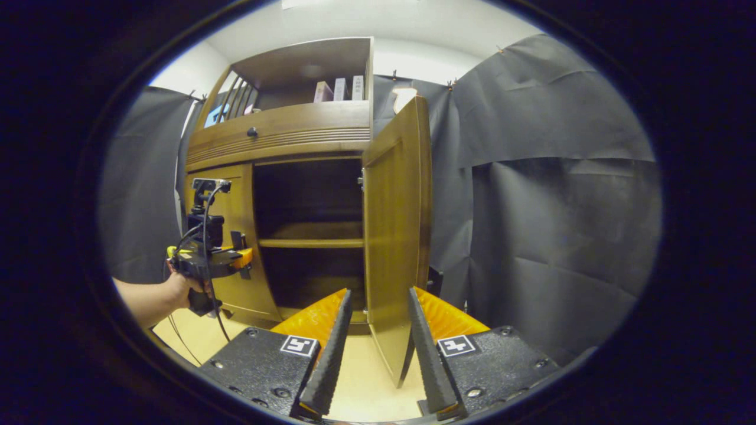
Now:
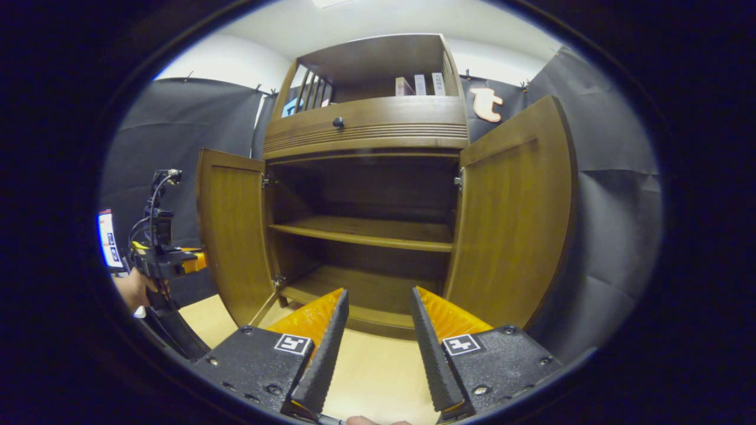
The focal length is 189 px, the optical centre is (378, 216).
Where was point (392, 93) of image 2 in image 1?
[311, 98]
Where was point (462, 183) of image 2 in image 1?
[363, 182]
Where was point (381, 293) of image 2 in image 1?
[312, 294]
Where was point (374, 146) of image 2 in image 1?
[284, 153]
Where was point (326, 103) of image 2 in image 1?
[249, 109]
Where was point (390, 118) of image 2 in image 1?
[300, 125]
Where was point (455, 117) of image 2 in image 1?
[360, 120]
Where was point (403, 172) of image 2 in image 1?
[317, 175]
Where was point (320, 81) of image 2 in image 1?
[247, 86]
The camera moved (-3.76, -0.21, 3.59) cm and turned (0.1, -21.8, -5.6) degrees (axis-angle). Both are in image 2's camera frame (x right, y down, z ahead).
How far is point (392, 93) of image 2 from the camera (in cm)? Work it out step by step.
Match in image 1: (311, 98)
Lens distortion: too large to triangulate
Depth ~ 72.1 cm
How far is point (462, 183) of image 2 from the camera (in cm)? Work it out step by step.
Match in image 1: (363, 182)
Lens distortion: too large to triangulate
Depth ~ 32.9 cm
